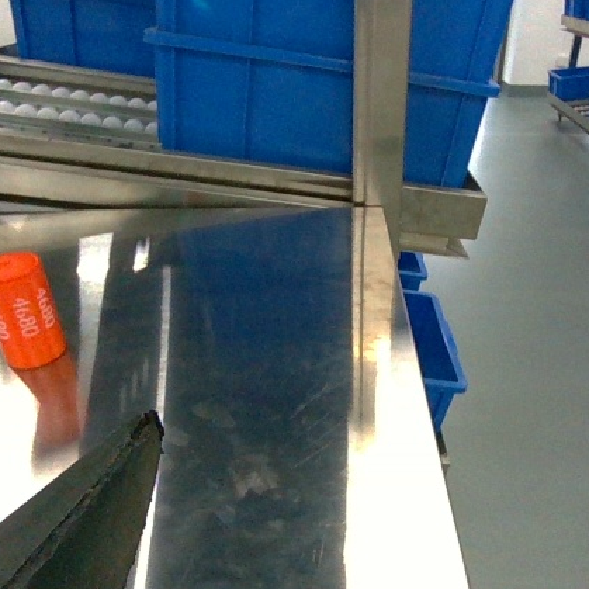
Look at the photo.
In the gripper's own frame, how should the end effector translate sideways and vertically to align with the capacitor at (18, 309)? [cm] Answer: 25.0 cm left, then 14.8 cm down
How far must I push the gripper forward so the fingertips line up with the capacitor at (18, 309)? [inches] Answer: 11.2 in
